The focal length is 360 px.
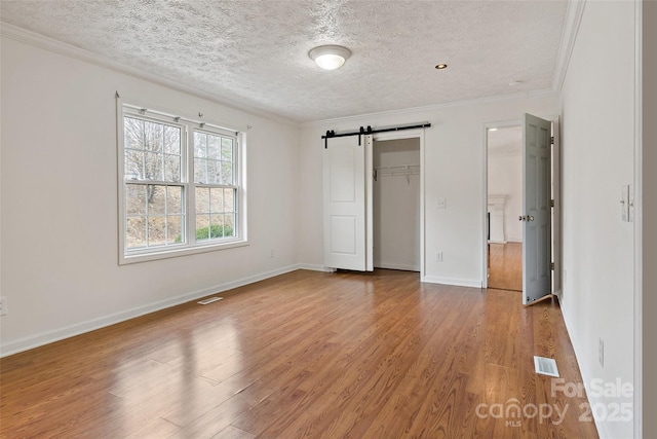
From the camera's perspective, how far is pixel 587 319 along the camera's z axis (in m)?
2.25

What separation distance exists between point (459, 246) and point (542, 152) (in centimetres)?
157

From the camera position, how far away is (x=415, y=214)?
6141mm

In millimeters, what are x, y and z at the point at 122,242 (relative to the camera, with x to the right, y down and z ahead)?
(-2044, 224, 3568)

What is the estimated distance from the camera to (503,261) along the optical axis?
6.84m

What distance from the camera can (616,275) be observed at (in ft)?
4.97

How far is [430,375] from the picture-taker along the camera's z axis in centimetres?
238

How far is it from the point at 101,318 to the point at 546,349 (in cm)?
389

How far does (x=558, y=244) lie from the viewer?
414cm

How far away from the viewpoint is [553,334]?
311 centimetres

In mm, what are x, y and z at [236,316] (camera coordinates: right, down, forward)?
(-942, 989, 3684)

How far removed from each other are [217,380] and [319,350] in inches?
32.2

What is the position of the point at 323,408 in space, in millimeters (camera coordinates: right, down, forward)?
(-26, 1060, 2016)

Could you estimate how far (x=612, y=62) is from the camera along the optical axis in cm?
158

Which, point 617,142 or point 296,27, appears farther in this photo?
point 296,27

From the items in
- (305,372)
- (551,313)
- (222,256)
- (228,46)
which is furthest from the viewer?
(222,256)

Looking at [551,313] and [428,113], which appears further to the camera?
[428,113]

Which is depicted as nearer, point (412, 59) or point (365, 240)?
point (412, 59)

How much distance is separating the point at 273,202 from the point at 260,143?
0.94 meters

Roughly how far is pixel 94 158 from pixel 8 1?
4.24 feet

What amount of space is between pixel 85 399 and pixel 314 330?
5.70 feet

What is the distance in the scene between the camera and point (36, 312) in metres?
2.95

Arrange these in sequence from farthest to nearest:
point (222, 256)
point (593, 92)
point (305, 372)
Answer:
point (222, 256)
point (305, 372)
point (593, 92)
